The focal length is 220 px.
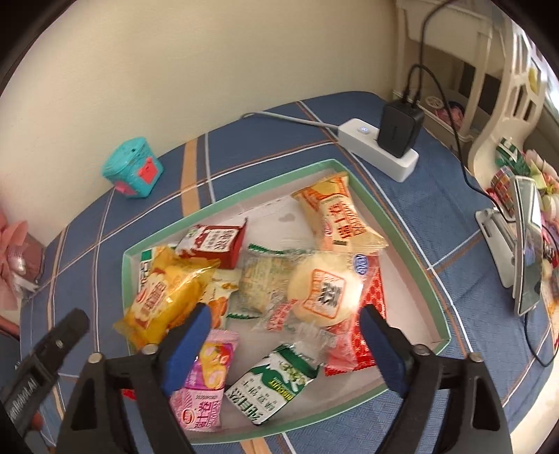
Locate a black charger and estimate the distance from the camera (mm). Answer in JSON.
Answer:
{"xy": [388, 147], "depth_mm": 223}

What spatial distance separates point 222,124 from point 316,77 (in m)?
0.22

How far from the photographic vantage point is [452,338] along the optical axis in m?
0.15

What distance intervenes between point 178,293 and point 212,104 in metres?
0.35

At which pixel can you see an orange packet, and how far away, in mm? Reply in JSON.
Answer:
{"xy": [340, 216], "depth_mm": 177}

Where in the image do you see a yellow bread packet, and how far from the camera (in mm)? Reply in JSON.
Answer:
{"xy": [167, 293], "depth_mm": 146}

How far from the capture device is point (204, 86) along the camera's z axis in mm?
288

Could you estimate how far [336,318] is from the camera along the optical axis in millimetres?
130

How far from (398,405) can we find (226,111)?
506 mm

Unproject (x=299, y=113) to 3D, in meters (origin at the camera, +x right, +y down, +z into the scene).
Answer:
(0.031, -0.244, 0.344)

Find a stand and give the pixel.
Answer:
(496,249)

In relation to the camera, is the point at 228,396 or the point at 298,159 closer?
the point at 228,396

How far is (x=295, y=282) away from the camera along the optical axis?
0.15 meters

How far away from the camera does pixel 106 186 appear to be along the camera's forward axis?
346 mm

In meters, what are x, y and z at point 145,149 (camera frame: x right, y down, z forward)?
(-0.225, -0.156, 0.272)

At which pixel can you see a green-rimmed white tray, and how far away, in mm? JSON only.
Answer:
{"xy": [404, 284], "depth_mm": 182}

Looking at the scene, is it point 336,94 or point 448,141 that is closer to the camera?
point 448,141

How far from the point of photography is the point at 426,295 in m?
0.16

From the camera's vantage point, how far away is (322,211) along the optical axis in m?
0.19

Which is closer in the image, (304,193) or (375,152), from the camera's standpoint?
(304,193)

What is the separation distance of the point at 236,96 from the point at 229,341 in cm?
40.0

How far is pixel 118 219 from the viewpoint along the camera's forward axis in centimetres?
29.6
